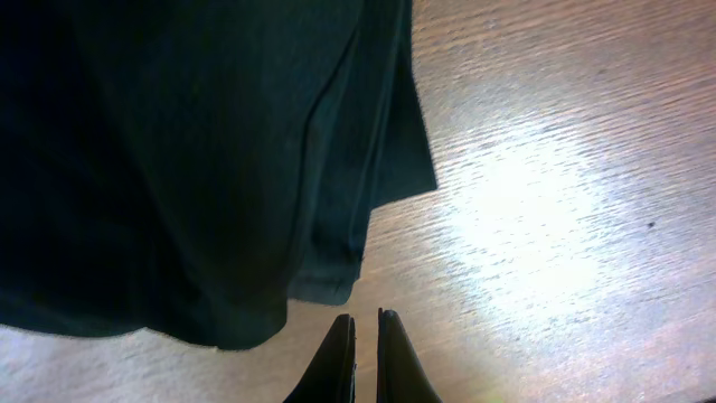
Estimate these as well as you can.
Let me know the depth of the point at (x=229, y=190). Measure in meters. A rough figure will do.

approx. 0.14 m

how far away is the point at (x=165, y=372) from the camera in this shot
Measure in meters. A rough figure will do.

approx. 0.18 m

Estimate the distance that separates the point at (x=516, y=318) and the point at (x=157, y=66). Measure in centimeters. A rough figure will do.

approx. 21 cm

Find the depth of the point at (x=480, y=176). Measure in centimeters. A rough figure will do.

approx. 16 cm

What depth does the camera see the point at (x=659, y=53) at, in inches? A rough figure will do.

approx. 6 in

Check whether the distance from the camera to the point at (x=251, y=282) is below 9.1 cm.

no

